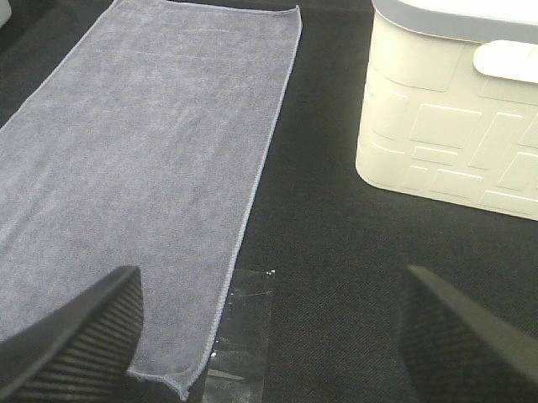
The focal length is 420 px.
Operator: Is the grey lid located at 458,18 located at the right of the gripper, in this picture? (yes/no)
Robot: Yes
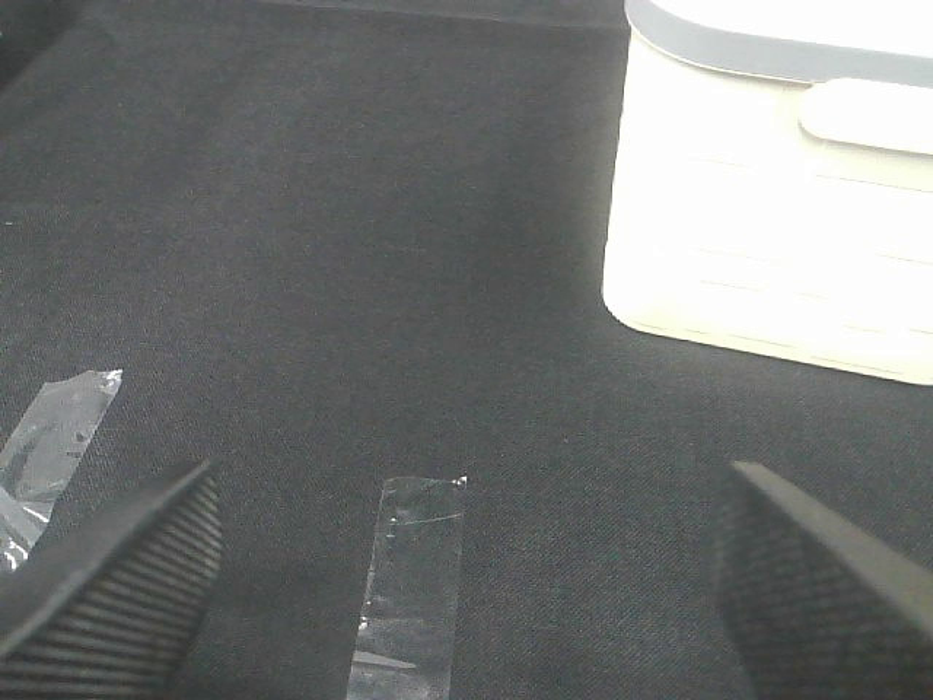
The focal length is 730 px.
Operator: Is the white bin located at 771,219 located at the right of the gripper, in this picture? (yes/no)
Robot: Yes
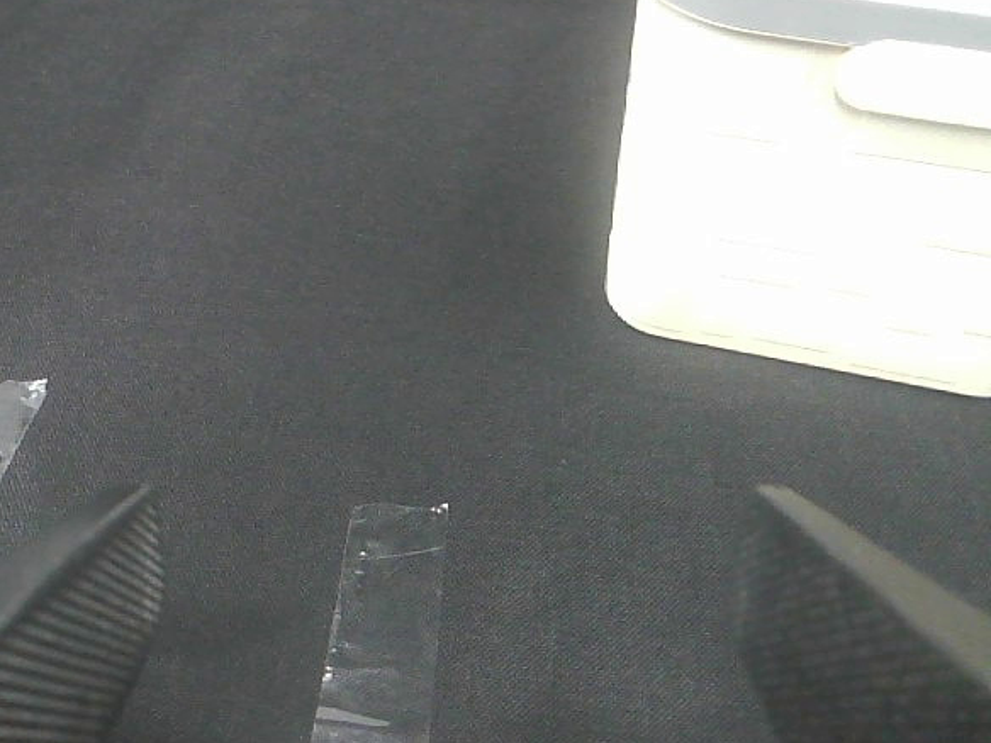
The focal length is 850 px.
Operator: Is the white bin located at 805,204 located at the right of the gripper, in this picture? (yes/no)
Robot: Yes
